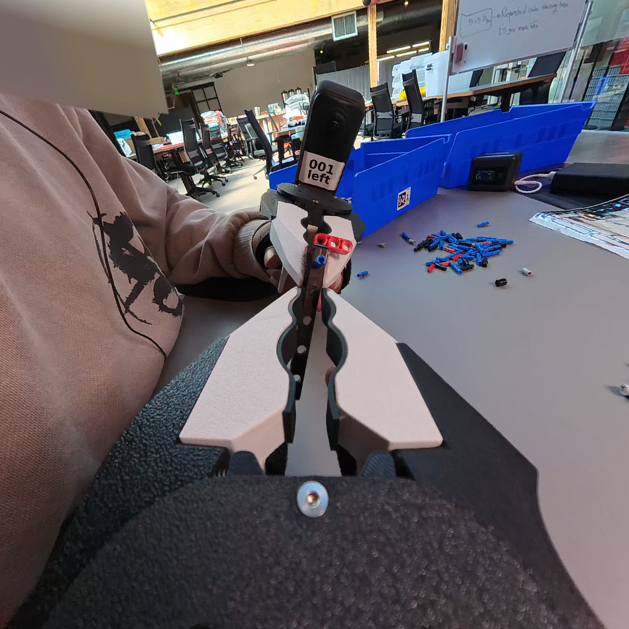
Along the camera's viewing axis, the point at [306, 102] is 460.1 centimetres out.
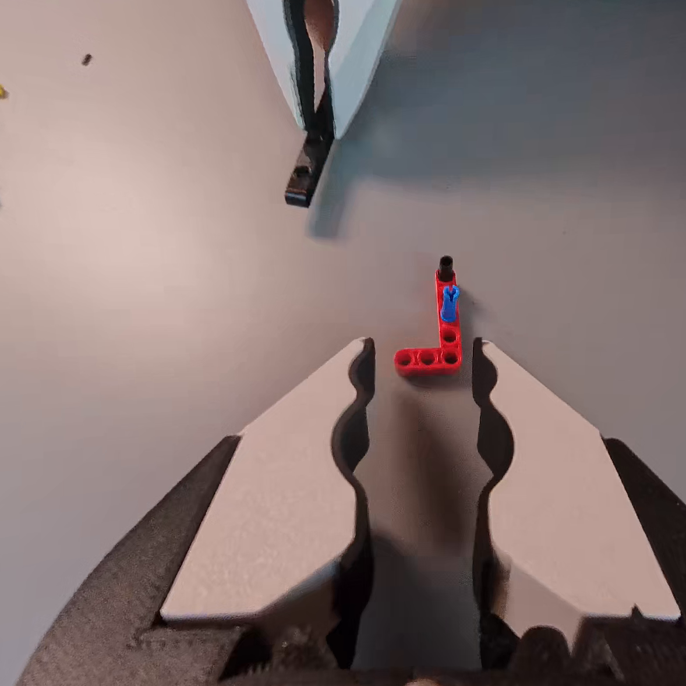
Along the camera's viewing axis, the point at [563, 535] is 6.6 centimetres out.
